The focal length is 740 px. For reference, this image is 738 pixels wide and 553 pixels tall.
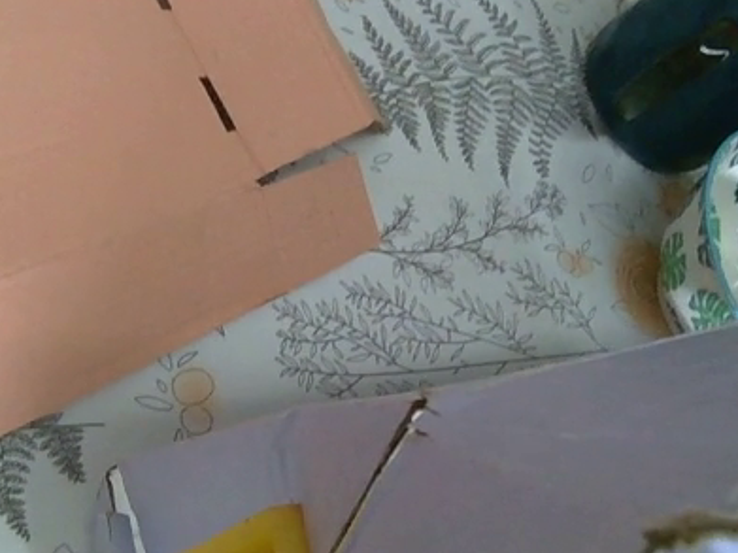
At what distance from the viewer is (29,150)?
0.632 ft

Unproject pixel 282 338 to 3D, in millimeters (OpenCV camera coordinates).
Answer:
(-28, 20, 237)

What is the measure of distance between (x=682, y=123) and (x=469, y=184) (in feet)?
0.340

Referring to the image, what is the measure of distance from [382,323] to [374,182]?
55 millimetres

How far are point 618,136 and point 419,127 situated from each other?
109 mm

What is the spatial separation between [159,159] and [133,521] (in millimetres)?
103

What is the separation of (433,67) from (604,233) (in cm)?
10.5

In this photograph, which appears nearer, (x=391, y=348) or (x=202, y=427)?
(x=202, y=427)

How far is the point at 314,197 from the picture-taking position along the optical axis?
24.6cm

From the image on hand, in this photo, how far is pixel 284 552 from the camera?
0.258 ft

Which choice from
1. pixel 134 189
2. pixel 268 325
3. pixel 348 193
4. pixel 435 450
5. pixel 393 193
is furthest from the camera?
pixel 393 193

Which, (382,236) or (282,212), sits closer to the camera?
(282,212)

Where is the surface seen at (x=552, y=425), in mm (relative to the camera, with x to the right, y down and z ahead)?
(16, 13, 68)

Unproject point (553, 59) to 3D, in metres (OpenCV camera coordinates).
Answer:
(0.087, -0.102, 0.355)

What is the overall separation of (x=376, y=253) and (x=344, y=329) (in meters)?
0.033

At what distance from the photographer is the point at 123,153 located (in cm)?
20.8

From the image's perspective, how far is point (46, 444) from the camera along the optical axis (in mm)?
191

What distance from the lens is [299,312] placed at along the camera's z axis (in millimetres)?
243

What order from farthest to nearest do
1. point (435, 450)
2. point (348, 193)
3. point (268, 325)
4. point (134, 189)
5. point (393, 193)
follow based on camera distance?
point (393, 193), point (348, 193), point (268, 325), point (134, 189), point (435, 450)

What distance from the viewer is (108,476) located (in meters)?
0.193

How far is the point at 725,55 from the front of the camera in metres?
0.290

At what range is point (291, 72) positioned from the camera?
241 mm

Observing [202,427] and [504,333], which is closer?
[202,427]
